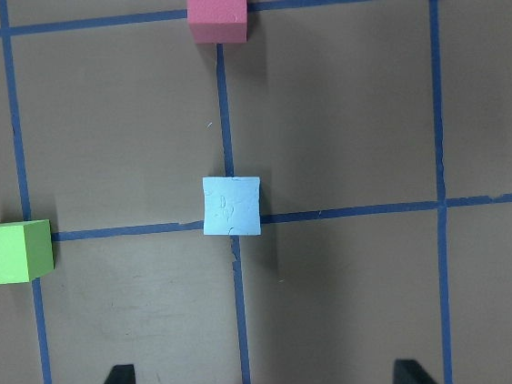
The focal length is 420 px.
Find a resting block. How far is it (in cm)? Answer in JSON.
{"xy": [9, 252], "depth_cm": 43.8}
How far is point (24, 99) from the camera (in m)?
0.48
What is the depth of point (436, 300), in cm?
49.4
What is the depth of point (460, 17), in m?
0.47
